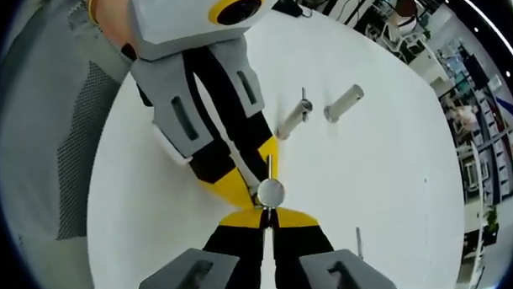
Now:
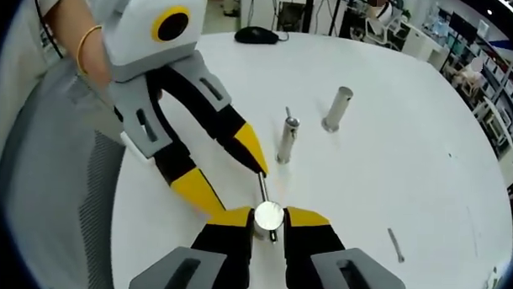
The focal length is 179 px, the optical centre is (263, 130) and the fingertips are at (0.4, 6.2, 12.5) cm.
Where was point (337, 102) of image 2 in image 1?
[346, 96]
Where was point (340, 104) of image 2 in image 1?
[348, 100]
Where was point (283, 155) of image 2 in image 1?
[284, 131]
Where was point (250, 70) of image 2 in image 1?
[269, 36]
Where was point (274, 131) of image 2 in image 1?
[279, 101]
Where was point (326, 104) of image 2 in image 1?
[333, 93]
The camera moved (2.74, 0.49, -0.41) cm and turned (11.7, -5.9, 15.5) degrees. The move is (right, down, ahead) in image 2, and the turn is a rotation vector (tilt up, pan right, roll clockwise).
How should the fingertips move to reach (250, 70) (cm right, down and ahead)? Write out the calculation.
Same point in image 1: (269, 36)
Lens distortion: too large to triangulate
Depth: about 32.4 cm
Right of the camera: about -2.5 cm
Down from the camera: about -11.3 cm
From the fingertips = (right, down, depth) - fingertips = (-2.5, -11.3, 32.4) - (0.4, 6.2, 12.5) = (-2.9, -17.5, 19.9) cm
Between the fingers? no
